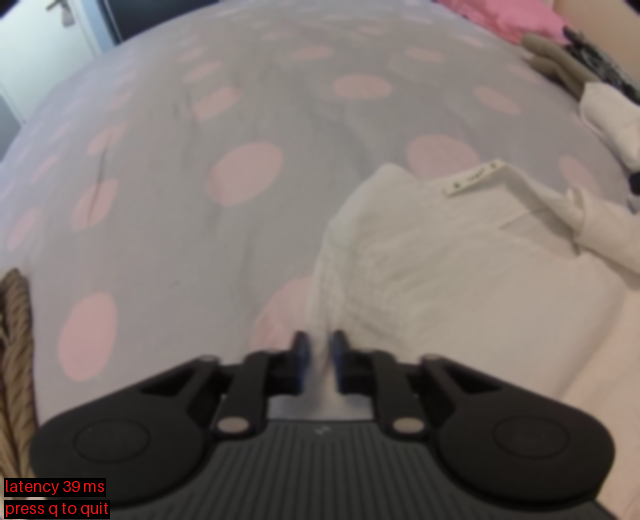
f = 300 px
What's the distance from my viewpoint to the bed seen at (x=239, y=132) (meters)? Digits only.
0.274
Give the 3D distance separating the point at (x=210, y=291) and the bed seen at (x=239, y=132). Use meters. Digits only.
0.174
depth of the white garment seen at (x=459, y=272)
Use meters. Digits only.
0.168
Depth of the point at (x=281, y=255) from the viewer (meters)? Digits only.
0.199
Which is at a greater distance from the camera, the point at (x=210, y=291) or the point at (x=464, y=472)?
point at (x=210, y=291)
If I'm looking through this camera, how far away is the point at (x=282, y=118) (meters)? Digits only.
0.279
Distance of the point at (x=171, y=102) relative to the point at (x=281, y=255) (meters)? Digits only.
0.325
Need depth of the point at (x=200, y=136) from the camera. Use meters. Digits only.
0.279
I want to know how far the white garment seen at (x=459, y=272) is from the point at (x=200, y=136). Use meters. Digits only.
0.280
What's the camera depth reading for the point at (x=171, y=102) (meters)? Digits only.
0.338
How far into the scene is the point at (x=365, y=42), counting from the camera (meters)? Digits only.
0.396
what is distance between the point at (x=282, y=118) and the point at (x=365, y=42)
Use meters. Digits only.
0.279
